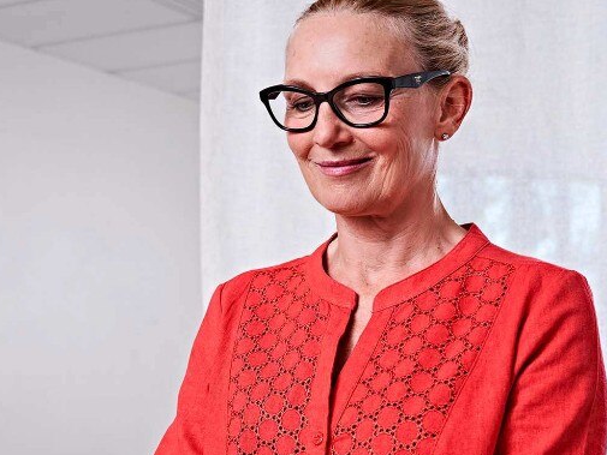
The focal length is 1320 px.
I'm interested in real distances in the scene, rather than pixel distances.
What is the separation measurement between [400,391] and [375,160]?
0.21 metres

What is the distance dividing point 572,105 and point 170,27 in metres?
3.77

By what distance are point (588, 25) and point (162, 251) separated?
17.5 ft

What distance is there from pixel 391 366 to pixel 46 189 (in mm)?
5368

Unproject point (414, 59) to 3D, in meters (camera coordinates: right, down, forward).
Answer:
(0.10, -0.15, 1.23)

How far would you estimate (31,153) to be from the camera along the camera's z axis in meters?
6.28

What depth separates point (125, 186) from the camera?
7.08m

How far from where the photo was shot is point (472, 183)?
2364 mm

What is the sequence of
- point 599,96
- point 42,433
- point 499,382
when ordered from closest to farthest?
point 499,382 < point 599,96 < point 42,433

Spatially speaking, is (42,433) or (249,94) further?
(42,433)

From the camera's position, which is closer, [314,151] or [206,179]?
[314,151]

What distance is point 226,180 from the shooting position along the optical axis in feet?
8.68

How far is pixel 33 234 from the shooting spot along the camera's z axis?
20.7ft

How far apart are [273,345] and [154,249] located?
6.13m

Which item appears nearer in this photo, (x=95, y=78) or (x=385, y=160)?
(x=385, y=160)

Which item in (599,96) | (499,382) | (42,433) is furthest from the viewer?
(42,433)

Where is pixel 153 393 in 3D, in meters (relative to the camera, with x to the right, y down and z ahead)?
(-0.83, 0.92, 7.29)

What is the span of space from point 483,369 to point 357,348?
4.8 inches

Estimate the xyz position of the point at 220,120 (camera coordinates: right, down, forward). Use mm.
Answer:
(-167, -216, 2667)

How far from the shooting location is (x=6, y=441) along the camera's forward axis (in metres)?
5.98

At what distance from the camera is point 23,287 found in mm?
6200

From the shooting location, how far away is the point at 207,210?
2658mm

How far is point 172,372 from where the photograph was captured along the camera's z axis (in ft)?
24.9
